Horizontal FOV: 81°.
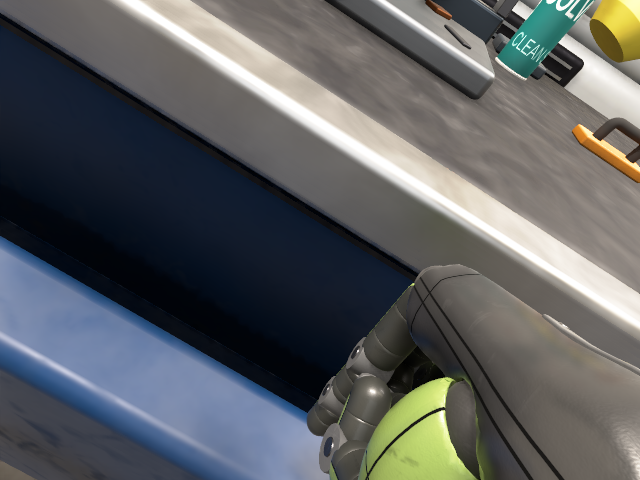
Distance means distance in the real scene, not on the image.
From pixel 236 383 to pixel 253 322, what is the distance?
1.064ft

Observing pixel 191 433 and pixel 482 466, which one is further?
pixel 191 433

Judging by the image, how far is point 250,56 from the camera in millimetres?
200

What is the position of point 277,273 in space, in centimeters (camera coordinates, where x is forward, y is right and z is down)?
(47.4, -5.4, 4.2)

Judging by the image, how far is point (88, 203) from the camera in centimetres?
50.1

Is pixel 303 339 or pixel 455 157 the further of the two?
pixel 303 339

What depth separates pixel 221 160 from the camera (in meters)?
0.381

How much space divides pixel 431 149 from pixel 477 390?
6.97 inches

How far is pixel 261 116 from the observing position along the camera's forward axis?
0.634 feet

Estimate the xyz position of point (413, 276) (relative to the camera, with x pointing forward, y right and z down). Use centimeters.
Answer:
(39.5, 9.8, 3.8)

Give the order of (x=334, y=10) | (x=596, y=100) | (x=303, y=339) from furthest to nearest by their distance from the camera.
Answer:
(x=596, y=100), (x=303, y=339), (x=334, y=10)

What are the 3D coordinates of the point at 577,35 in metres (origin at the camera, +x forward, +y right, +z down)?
(1.991, 1.363, -1.082)

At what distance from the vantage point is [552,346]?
0.083 m

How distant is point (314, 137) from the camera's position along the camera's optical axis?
7.54 inches

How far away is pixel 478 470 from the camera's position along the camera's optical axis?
0.083 metres

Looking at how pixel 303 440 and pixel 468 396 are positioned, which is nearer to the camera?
pixel 468 396

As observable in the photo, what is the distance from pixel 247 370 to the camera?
513 mm

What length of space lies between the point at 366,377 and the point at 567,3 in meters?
0.704

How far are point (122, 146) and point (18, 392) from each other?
302 millimetres

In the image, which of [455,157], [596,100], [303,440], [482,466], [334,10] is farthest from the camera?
[596,100]

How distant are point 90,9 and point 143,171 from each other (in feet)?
0.893

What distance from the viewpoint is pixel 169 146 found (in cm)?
40.9

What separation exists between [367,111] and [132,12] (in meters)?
0.132
